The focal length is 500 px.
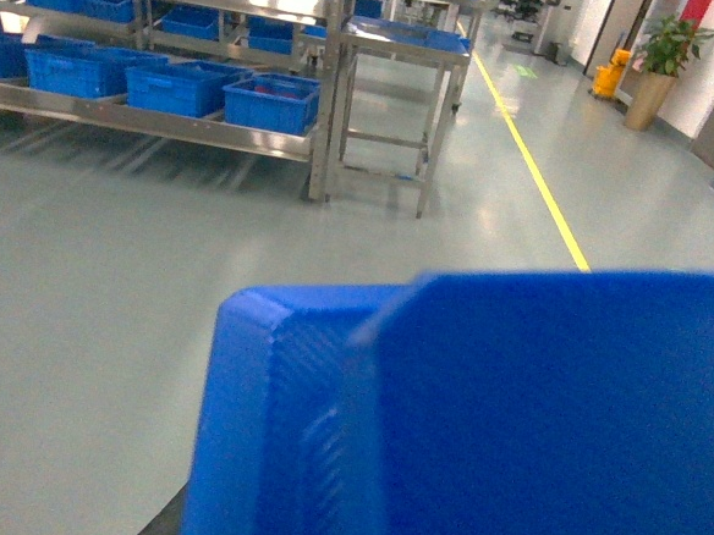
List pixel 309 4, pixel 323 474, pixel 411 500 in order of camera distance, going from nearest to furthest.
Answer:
1. pixel 411 500
2. pixel 323 474
3. pixel 309 4

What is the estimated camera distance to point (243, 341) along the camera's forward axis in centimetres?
8.7

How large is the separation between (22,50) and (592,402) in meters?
2.80

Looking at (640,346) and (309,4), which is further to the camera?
(309,4)

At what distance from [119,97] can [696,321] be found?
2523 millimetres

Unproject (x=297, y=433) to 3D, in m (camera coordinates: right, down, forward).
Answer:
(-0.009, 0.025, 0.075)

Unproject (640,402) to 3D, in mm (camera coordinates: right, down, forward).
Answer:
(35, 17, 60)

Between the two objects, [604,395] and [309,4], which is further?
[309,4]

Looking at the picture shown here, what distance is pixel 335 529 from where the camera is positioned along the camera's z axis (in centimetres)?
6.6

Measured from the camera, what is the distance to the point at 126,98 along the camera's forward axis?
223.3 centimetres

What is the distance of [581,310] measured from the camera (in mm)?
60

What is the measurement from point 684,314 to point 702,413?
0.01 m

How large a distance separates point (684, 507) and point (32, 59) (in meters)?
2.62

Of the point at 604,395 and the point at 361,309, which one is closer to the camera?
the point at 604,395

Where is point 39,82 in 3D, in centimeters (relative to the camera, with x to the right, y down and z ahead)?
(-134.0, -78.4, 212.0)

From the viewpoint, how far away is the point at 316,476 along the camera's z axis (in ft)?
0.23

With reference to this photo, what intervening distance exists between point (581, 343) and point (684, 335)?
1.5 centimetres

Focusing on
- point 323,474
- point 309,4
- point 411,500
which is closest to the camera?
point 411,500

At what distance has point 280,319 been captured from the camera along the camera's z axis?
8.6 centimetres

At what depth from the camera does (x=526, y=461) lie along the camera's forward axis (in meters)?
0.06

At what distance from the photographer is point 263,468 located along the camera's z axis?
72 millimetres

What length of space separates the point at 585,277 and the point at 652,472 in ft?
0.08

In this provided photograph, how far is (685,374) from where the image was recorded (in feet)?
0.20
